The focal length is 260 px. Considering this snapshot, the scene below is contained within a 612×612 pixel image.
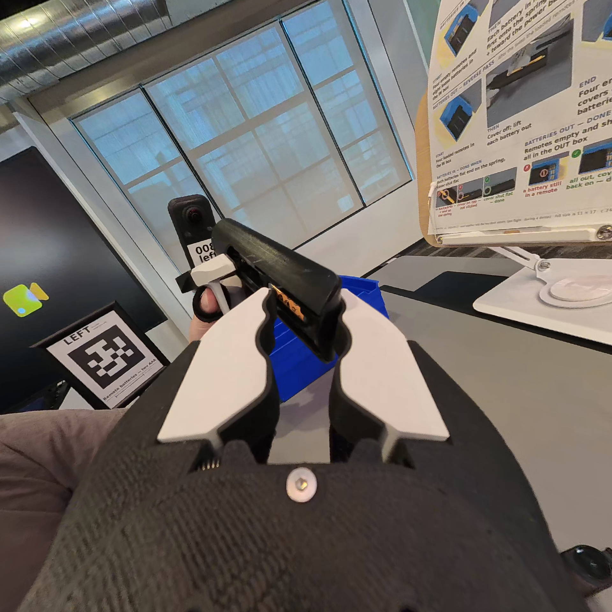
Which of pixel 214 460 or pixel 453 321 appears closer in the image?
pixel 214 460

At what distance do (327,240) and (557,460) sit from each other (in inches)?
117.20

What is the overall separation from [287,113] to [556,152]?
3.202 metres

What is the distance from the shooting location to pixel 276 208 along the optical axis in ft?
9.606

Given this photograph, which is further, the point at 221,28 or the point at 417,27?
the point at 417,27

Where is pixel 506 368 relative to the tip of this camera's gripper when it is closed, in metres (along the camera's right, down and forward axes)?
(0.244, 0.083, 0.167)

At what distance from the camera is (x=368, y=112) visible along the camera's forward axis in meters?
2.953

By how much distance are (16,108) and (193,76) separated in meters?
1.439

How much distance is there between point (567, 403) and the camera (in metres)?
0.247

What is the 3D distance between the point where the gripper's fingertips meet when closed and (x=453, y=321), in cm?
39.0

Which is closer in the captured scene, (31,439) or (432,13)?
(31,439)

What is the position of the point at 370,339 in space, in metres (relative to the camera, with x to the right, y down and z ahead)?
(0.023, 0.012, 0.093)

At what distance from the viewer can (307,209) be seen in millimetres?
3008

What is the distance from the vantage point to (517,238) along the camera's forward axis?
0.916ft

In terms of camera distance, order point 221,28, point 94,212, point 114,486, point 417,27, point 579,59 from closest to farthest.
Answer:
point 114,486 < point 579,59 < point 94,212 < point 221,28 < point 417,27

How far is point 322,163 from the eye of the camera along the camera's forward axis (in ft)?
9.672

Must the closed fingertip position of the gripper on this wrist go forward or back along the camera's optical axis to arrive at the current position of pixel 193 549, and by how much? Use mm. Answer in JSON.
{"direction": "back", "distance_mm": 103}

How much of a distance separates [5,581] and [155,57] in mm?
3456

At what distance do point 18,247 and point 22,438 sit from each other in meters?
1.419

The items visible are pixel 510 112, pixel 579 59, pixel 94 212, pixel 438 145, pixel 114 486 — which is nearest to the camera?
pixel 114 486

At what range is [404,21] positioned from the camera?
2.457 meters

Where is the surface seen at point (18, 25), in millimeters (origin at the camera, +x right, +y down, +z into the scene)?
(-1787, -1749, 1599)

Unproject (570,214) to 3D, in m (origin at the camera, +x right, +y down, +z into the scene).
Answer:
(0.250, -0.087, 0.243)

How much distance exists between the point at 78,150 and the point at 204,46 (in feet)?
4.986

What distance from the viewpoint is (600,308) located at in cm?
31.2

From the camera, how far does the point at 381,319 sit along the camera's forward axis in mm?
104

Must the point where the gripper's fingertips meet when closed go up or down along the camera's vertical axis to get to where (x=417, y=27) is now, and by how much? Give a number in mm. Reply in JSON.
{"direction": "up", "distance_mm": 2811}
